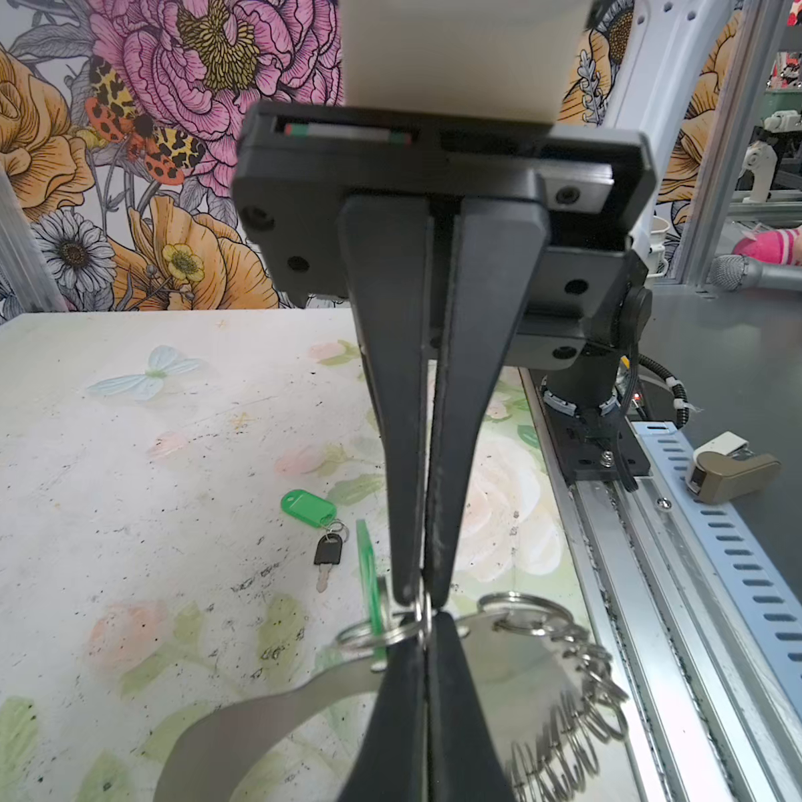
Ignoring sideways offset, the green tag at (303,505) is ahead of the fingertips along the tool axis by 21.3 cm.
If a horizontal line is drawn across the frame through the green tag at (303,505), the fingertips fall below it.
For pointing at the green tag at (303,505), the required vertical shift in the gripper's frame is down.
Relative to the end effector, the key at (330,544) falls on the left.
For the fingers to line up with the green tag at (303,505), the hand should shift 9.9 cm to the left.
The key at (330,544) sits 32.1 cm from the camera.
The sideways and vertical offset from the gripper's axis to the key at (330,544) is 7.1 cm to the left and 15.0 cm down.
